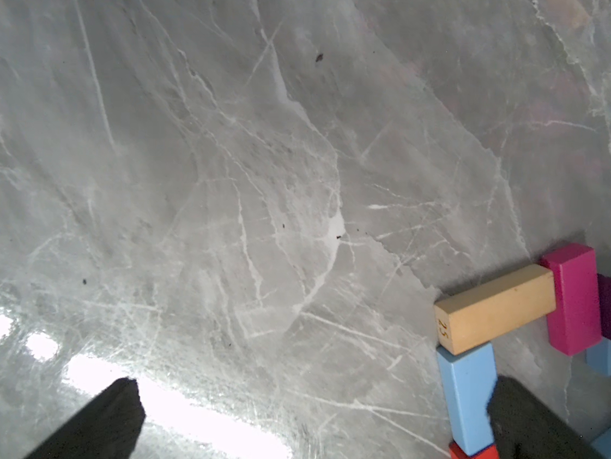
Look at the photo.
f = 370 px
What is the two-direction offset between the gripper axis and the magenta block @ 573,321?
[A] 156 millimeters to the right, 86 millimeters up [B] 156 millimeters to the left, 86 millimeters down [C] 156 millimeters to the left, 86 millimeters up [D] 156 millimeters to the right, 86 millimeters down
D
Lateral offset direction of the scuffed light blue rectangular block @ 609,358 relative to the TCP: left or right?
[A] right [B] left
A
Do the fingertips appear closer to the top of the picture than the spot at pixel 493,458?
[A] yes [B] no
A
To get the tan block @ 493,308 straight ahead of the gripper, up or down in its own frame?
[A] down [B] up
A
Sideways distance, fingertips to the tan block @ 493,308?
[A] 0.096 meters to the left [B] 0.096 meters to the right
B
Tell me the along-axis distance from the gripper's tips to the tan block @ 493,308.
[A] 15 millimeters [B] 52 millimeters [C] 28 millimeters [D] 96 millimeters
D
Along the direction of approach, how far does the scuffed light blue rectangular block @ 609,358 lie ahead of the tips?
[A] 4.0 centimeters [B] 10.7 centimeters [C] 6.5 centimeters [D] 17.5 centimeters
B
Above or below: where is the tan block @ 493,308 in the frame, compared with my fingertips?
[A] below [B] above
B
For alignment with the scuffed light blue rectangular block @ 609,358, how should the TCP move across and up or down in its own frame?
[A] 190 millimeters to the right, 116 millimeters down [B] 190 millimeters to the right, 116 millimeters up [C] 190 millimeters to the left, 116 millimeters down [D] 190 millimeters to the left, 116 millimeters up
A
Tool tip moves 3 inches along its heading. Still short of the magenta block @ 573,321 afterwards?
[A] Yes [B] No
A
